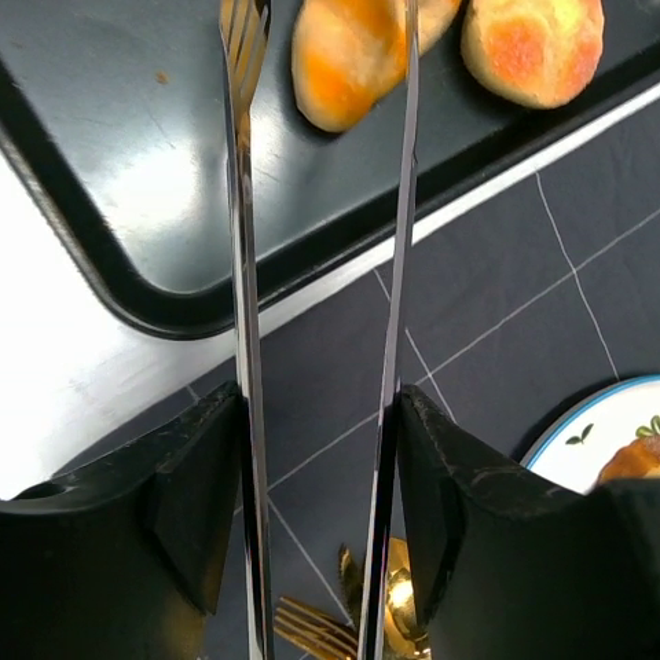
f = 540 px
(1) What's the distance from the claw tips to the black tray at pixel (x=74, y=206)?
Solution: 132 millimetres
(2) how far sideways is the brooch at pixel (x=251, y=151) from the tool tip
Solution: Not in the image
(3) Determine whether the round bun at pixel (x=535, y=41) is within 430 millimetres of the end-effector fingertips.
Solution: Yes
